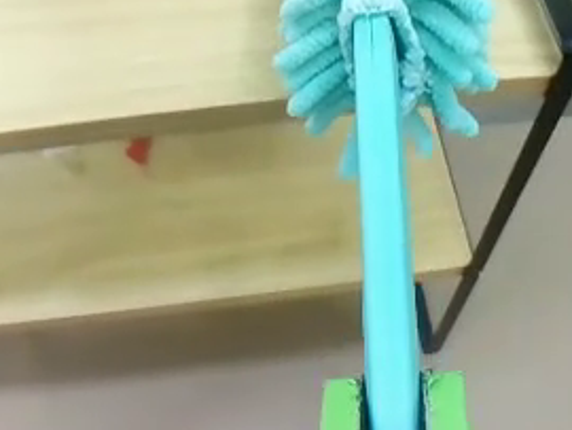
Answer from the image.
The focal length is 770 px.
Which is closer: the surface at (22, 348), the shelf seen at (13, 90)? the shelf seen at (13, 90)
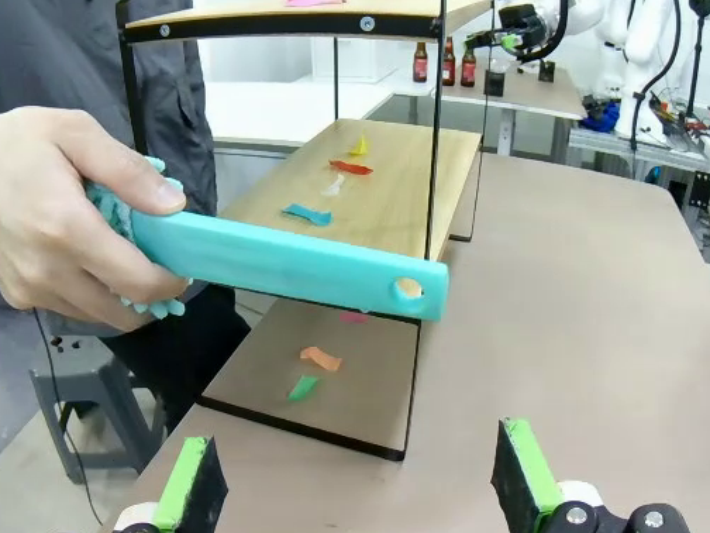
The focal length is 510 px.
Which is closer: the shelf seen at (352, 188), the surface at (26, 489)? the shelf seen at (352, 188)
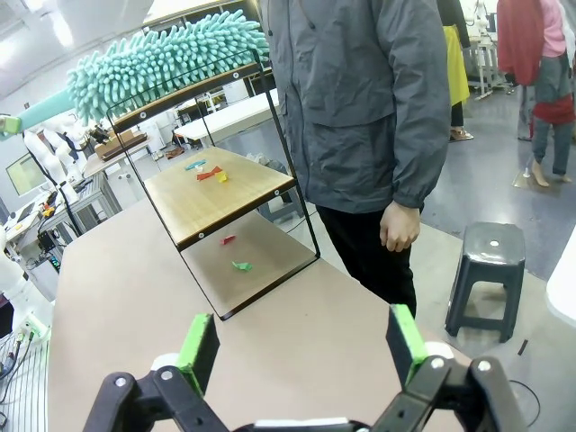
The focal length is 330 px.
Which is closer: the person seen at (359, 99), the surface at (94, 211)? the person seen at (359, 99)
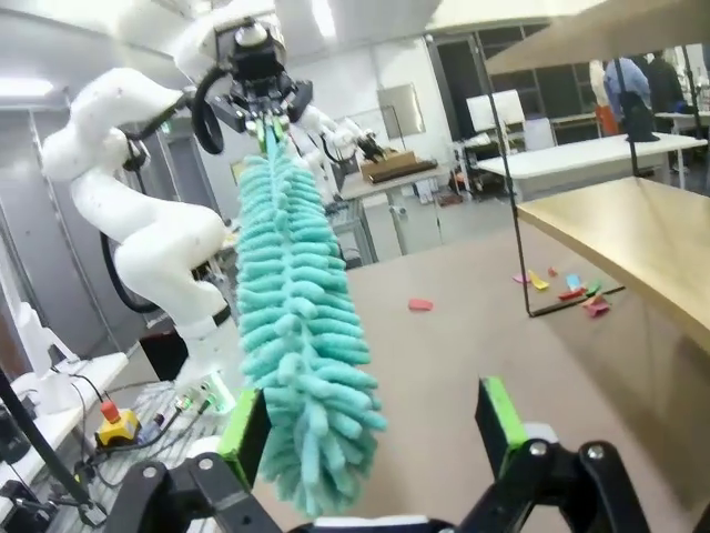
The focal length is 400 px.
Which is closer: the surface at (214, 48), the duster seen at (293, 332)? the duster seen at (293, 332)
